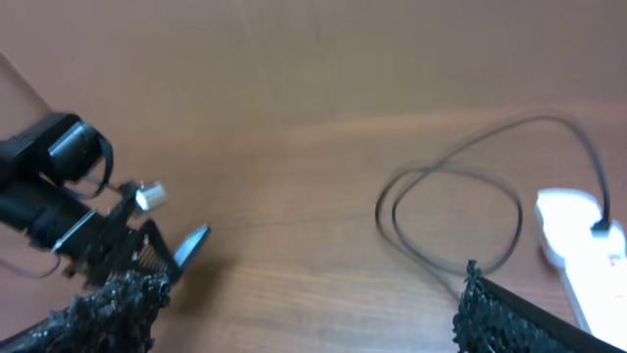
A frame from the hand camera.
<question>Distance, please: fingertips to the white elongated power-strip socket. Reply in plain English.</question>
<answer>The gap is 15.0 inches.</answer>
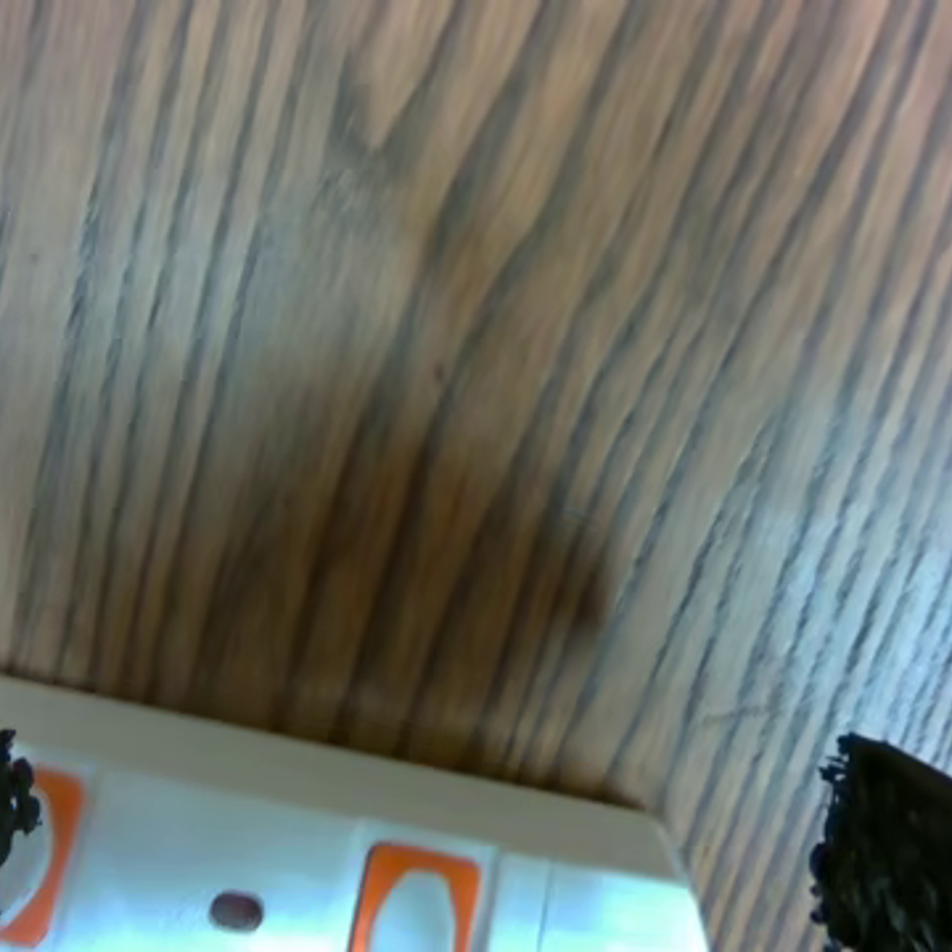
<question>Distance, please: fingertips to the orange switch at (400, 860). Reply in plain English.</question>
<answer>The gap is 1.0 inches.</answer>
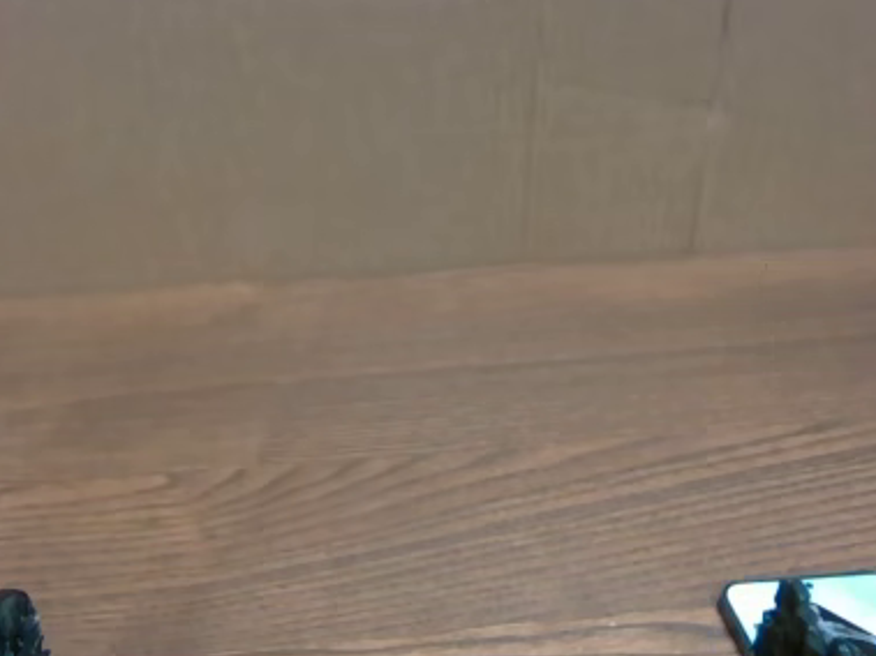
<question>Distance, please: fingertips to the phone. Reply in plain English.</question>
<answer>The gap is 11.0 inches.</answer>
